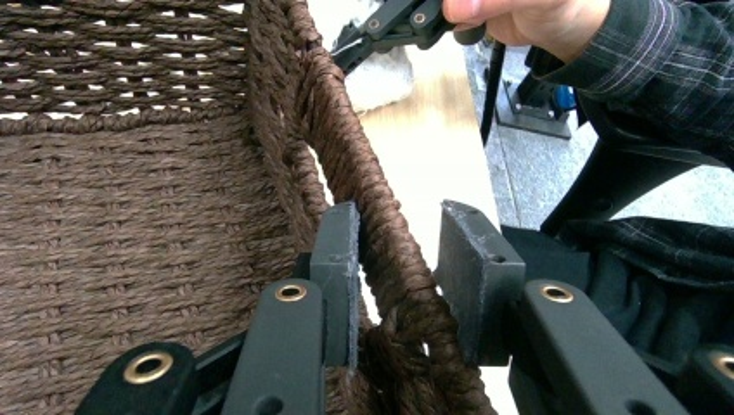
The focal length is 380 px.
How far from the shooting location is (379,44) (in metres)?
0.192

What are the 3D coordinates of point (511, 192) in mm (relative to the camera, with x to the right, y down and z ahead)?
(471, -50, 1227)

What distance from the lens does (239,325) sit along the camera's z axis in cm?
18.7

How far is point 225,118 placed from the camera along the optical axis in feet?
0.786

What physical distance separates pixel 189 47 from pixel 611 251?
388 mm

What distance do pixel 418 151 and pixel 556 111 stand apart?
55.17 inches

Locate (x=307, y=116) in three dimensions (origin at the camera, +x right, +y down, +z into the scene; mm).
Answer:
(-22, -33, 136)

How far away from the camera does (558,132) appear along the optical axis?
4.712 feet

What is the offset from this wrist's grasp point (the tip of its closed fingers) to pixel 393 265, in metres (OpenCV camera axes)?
(-0.003, 0.006, -0.026)

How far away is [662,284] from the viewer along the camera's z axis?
0.319 metres

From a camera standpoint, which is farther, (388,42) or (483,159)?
(483,159)

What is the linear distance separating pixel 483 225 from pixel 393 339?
3.4cm

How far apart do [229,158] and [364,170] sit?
0.157 m

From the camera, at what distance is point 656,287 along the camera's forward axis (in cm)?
32.0

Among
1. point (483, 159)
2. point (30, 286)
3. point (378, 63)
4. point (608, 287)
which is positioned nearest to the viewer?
point (30, 286)

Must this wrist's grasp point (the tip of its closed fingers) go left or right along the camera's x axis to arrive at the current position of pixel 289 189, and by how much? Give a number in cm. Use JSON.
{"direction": "left", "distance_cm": 4.9}

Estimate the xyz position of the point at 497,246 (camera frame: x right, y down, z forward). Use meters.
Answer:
(0.027, 0.008, 0.077)

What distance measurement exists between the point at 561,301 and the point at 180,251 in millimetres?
185

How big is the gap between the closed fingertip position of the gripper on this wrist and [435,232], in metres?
0.135

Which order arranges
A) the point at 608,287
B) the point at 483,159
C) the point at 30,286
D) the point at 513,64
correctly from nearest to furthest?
1. the point at 30,286
2. the point at 483,159
3. the point at 608,287
4. the point at 513,64

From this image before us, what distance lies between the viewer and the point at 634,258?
0.343m

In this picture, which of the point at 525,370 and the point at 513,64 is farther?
the point at 513,64

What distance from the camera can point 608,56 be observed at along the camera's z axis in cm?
23.7

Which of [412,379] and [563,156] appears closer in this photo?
[412,379]

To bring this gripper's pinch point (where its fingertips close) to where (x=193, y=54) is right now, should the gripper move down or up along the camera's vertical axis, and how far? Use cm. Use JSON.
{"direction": "up", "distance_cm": 9.2}

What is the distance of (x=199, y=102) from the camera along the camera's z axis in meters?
0.231

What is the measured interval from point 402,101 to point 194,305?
208 millimetres
